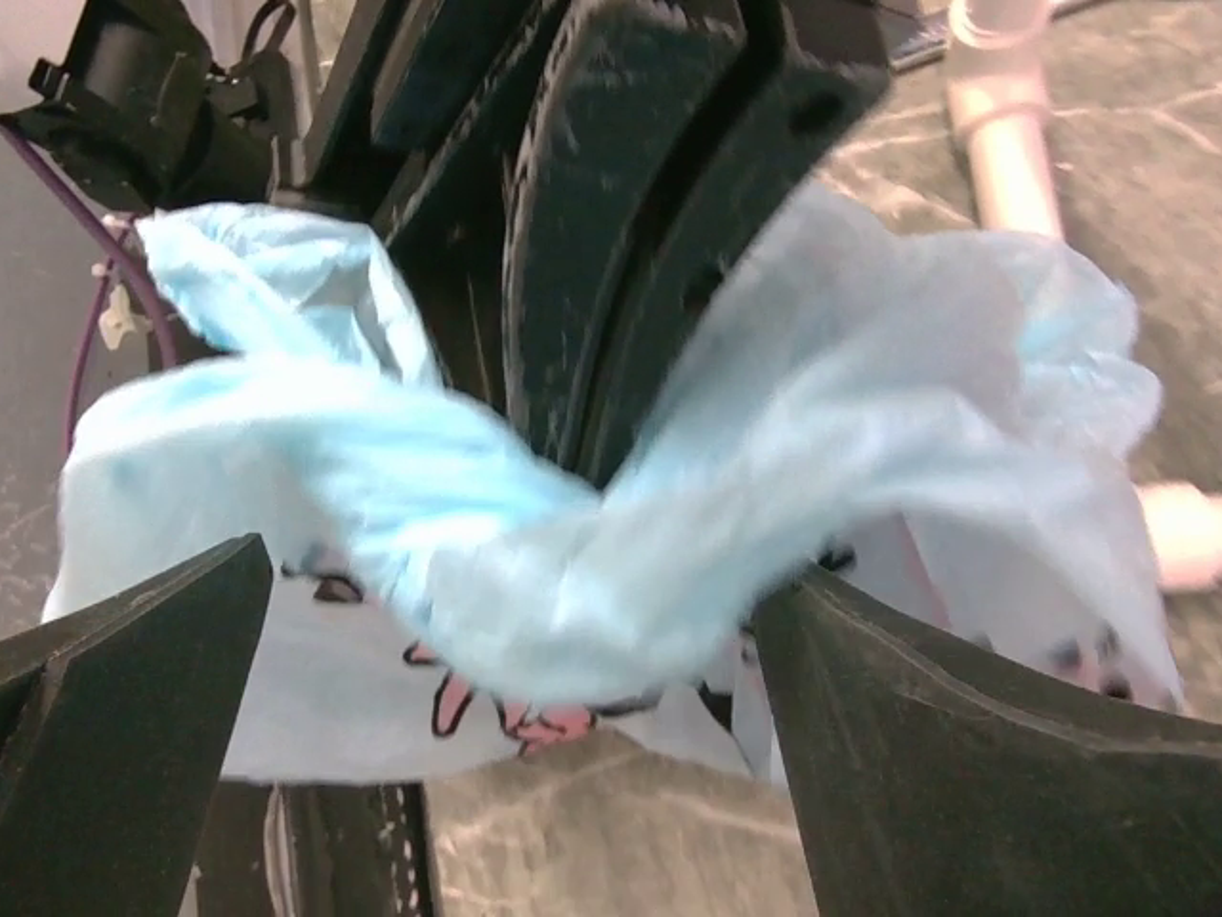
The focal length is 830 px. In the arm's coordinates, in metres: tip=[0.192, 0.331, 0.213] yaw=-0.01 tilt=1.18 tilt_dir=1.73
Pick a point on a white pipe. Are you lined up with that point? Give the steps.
White pipe: pixel (999, 106)
Spot straight below the gripper: (712, 630)
Error right in the picture ≈ 0.124 m
Error up in the picture ≈ 0.187 m
Picture right, in the arm's axes = (cos(yaw), sin(yaw)) = (cos(-0.01), sin(-0.01)) = (1.000, -0.010)
Picture up, in the arm's axes = (-sin(yaw), cos(yaw)) = (0.010, 1.000)
Move = error right · picture right + error up · picture up = 0.124 · (1.000, -0.010) + 0.187 · (0.010, 1.000) = (0.126, 0.186) m
Target = tip + move = (0.192, 0.331) + (0.126, 0.186) = (0.318, 0.517) m
Distance to move = √(0.126² + 0.186²) = 0.225 m
Lined up (within 0.02 m)? 0.225 ≥ 0.02, so no
